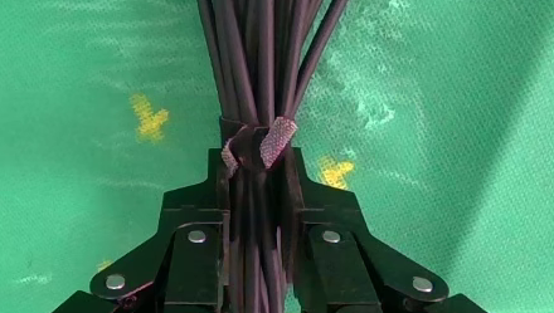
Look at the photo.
(1) What's the camera's distance to the point at 418,181 (cm)? Round it. Digits only.
Solution: 18
(2) camera to the point at 184,5 distance pls
Report lengths in cm. Round it. Digits only.
Solution: 17
(3) Estimate depth: the point at 414,147. Report lengths in cm. Round it. Digits only.
Solution: 18
(4) Is the point at 168,71 less than 37 centimetres out from the lens?
Solution: yep
(5) Distance from the point at 418,181 to the point at 184,5 (cm)? Round it. Digits only.
Solution: 9
